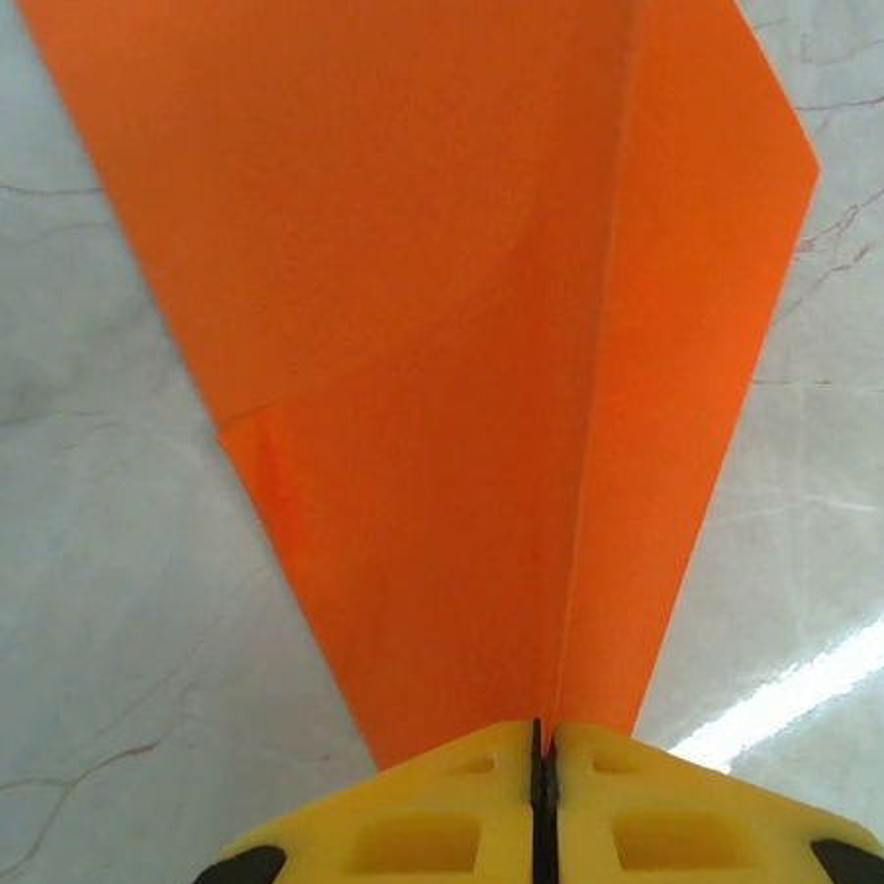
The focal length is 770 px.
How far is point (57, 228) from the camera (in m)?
0.104
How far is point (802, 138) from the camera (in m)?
0.121
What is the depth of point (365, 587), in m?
0.105
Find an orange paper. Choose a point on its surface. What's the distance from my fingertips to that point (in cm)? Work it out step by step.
Where the fingertips would meet: pixel (544, 764), depth: about 9.3 cm
Orange paper: pixel (463, 245), depth: about 11.0 cm
Forward = object depth - fingertip depth = 11.0 - 9.3 = 1.7 cm
Right of the fingertips: about -1.1 cm
Down from the fingertips: about -6.8 cm
Straight-line distance = sqrt(forward^2 + right^2 + down^2) = sqrt(1.7^2 + (-1.1)^2 + (-6.8)^2) = 7.1 cm
